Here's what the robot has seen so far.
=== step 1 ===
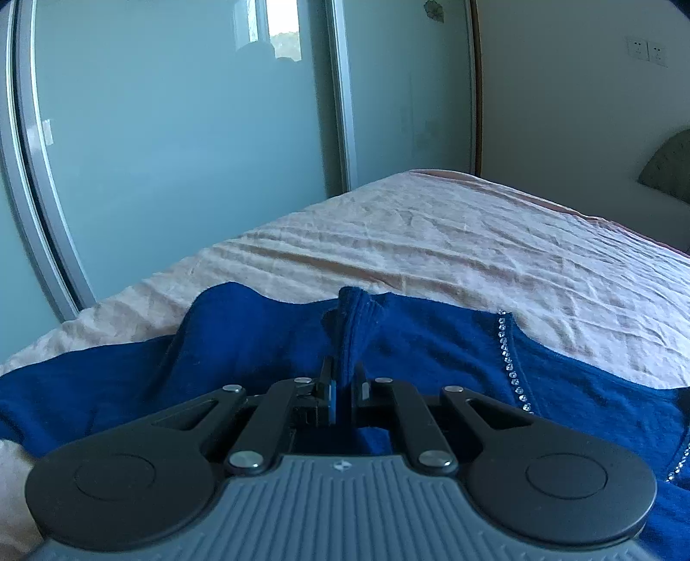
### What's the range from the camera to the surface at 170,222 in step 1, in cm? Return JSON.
{"result_cm": 59.6}

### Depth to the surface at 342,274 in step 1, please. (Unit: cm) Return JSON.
{"result_cm": 29.0}

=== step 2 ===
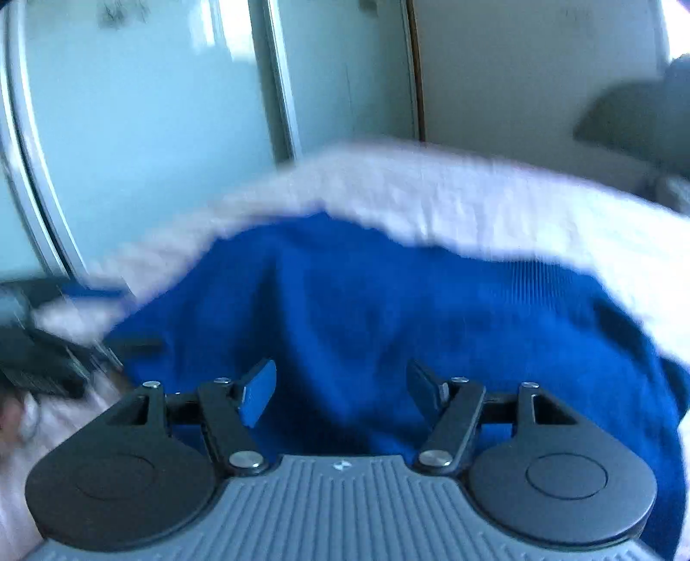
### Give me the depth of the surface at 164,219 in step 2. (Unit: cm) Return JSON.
{"result_cm": 74.7}

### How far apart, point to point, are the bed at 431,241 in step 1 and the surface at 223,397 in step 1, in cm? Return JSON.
{"result_cm": 29.6}

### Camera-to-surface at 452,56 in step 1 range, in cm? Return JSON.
{"result_cm": 93.7}

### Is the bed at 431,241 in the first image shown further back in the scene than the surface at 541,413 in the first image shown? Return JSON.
{"result": true}

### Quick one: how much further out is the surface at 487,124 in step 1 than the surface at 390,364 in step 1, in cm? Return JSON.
{"result_cm": 98.7}

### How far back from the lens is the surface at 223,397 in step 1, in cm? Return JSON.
{"result_cm": 8.4}

